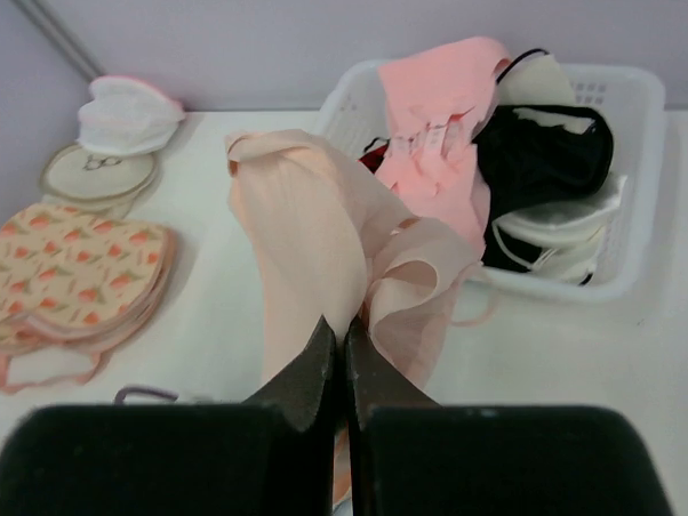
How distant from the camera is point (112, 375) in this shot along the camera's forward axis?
565 millimetres

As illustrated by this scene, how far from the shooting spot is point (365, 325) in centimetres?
13.2

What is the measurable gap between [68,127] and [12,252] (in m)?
0.249

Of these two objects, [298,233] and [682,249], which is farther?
[682,249]

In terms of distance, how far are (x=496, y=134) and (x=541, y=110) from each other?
0.215ft

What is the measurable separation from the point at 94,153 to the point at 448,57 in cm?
57.2

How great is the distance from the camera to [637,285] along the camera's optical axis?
443mm

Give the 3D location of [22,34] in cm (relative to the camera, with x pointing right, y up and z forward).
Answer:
(-49.4, 34.3, 68.7)

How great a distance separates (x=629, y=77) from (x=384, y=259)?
453 mm

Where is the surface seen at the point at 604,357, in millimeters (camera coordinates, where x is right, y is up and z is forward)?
(248, -95, 419)

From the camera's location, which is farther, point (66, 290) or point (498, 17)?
point (66, 290)

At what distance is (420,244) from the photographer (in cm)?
14.4

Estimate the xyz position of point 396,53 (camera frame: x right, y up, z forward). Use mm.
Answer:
(67, 264, 575)

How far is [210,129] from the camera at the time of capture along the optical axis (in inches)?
29.61

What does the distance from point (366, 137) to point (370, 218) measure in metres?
0.437

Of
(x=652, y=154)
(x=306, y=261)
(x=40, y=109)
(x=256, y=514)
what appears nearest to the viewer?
(x=256, y=514)

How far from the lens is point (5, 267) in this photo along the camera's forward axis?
644 mm

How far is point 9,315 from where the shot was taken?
57.3cm

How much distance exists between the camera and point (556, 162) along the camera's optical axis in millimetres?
429

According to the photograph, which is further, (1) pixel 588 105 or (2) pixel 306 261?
(1) pixel 588 105

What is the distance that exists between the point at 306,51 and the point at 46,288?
1.559ft

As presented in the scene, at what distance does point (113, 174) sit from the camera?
2.300 ft

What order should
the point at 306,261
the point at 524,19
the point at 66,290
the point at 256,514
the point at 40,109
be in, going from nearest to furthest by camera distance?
the point at 256,514 < the point at 306,261 < the point at 524,19 < the point at 66,290 < the point at 40,109
